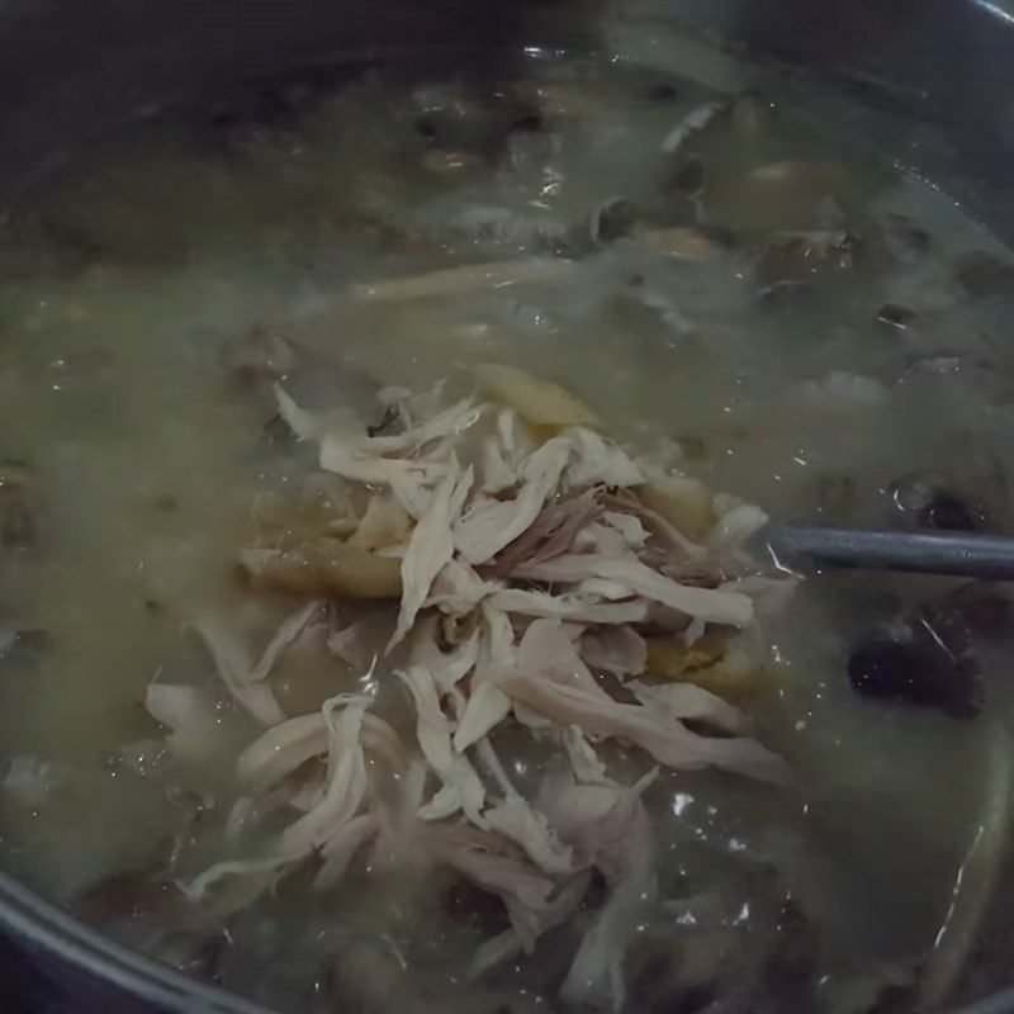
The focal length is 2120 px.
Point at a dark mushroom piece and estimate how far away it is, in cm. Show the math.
Pixel: (920, 664)
Edges: (851, 652), (980, 676)
Span in pixels = sqrt((980 - 851)^2 + (676 - 652)^2) = 131 px
Physical span ≈ 3.0 cm
Distance from the camera = focal length * physical span / span in pixels = 2120 * 3.0 / 131 = 48.5 cm
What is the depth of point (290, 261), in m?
0.569
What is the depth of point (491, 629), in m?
0.458
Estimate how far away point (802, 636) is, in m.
0.487
